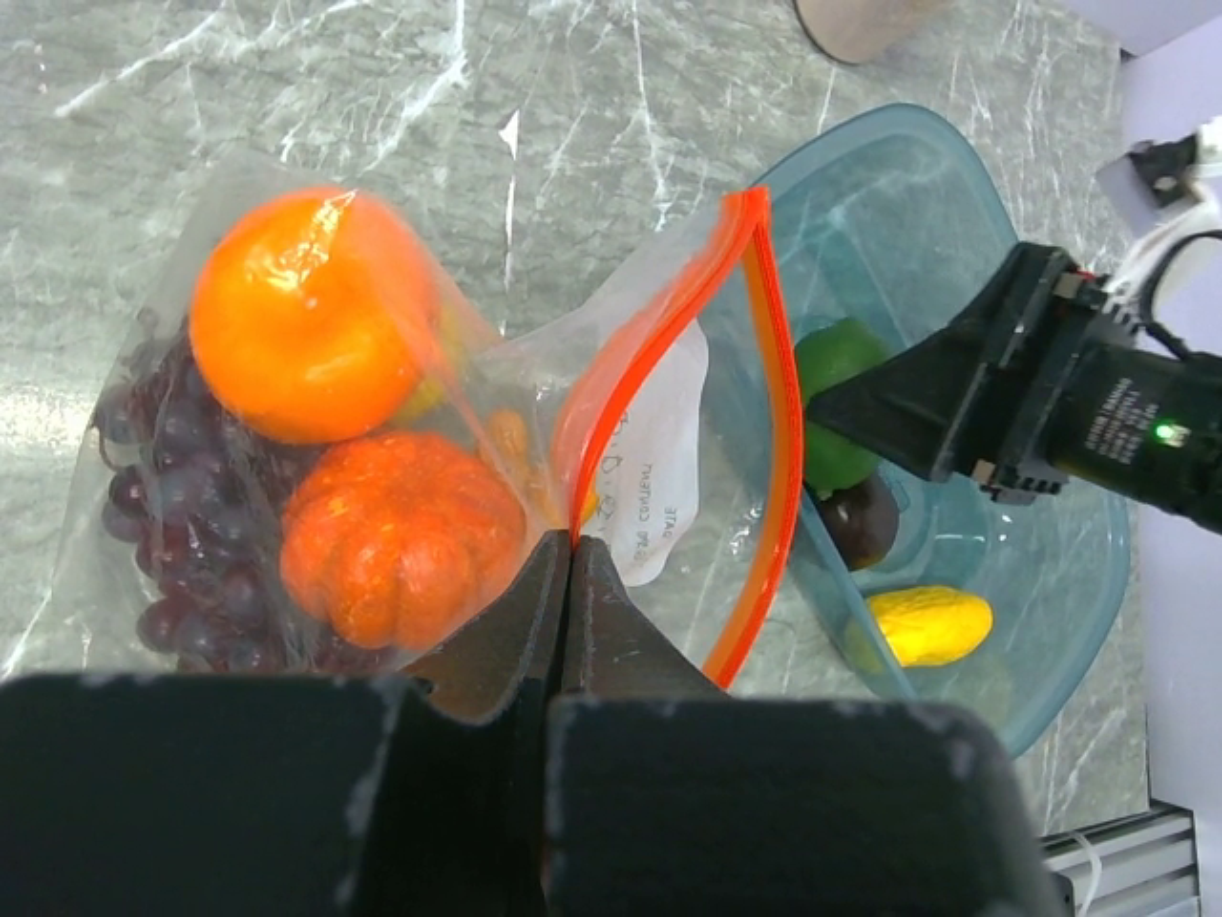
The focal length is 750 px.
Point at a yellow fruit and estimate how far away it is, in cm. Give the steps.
Position in the image: (930, 625)
Opposite edges: (929, 587), (929, 665)
Apparent size = 665 - 587 = 78 px
True size ~ 4.8 cm
Depth = focal length * true size / apparent size = 750 * 4.8 / 78 = 46.2 cm
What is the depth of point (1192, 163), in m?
0.282
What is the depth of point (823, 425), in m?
0.360
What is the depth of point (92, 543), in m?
0.291
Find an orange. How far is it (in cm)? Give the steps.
Position in the image: (316, 304)
Opposite edges: (231, 231), (402, 402)
Apparent size = sqrt((402 - 231)**2 + (402 - 231)**2) = 242 px
True size ~ 7.7 cm
Depth = focal length * true size / apparent size = 750 * 7.7 / 242 = 23.9 cm
